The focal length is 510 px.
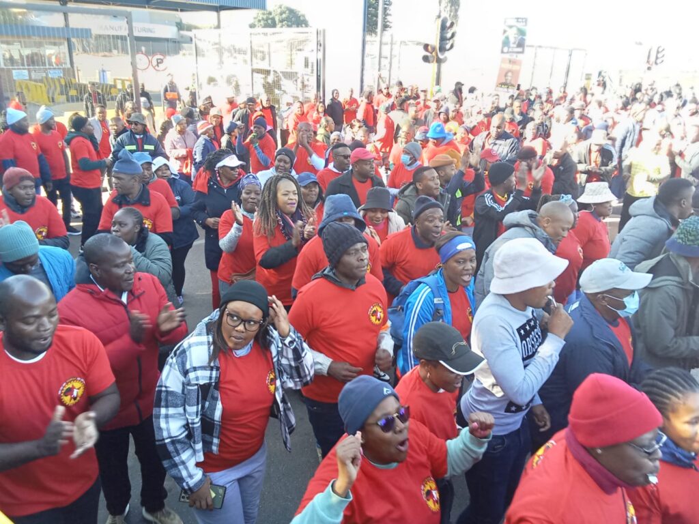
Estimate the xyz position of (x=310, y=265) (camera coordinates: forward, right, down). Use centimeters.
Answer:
(374, -29, 2)

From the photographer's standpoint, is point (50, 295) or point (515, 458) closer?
point (50, 295)

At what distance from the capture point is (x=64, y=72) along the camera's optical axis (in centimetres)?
1190

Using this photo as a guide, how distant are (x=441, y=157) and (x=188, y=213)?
3.01 m

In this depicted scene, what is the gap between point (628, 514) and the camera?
1810mm

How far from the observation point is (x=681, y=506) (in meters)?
2.07

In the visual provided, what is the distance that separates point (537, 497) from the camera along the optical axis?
5.68ft

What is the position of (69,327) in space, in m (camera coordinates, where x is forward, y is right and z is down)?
(2.43, -1.33, 0.31)

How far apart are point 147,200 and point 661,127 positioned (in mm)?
7979

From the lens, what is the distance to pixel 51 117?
26.6 feet

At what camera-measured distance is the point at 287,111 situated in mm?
15094

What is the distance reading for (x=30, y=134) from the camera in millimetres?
7777

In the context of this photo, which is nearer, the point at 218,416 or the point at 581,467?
the point at 581,467

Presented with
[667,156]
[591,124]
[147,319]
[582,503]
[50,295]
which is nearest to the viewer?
[582,503]

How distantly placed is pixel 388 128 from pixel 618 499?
37.6 feet

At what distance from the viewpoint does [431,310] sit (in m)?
3.21

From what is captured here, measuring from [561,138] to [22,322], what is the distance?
9540 mm

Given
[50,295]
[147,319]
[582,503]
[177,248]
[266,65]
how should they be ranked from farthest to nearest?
[266,65]
[177,248]
[147,319]
[50,295]
[582,503]

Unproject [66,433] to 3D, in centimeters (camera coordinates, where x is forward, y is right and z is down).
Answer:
(211, -116, 71)

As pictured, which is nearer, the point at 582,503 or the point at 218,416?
the point at 582,503

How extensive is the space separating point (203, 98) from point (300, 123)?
40.4 ft

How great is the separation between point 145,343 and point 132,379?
0.71 ft

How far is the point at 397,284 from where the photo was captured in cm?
420
